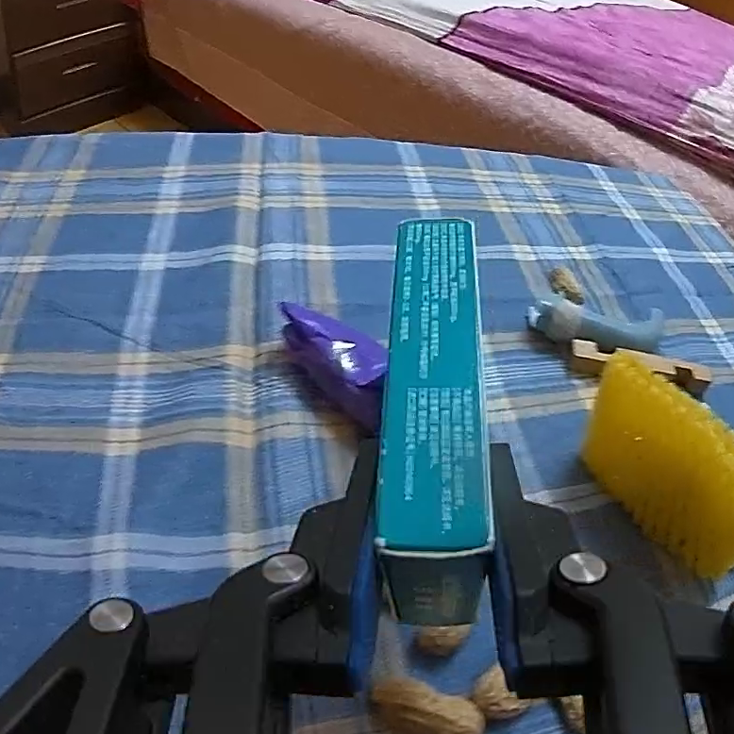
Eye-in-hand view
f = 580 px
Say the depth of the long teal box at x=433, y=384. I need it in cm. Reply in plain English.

The range from the camera to the long teal box at x=433, y=384 is 11.4 cm.

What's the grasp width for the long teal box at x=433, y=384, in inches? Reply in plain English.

Side to side, the width of the long teal box at x=433, y=384 is about 0.8 in.

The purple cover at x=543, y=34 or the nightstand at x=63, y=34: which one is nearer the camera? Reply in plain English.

Between the purple cover at x=543, y=34 and the nightstand at x=63, y=34, the one closer to the camera is the purple cover.

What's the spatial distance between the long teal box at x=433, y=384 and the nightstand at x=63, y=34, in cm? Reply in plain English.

The vector from the long teal box at x=433, y=384 to the nightstand at x=63, y=34 has a length of 163.9 cm.

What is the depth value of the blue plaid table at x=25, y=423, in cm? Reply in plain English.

From the lens, the blue plaid table at x=25, y=423 is about 17.9 cm away.

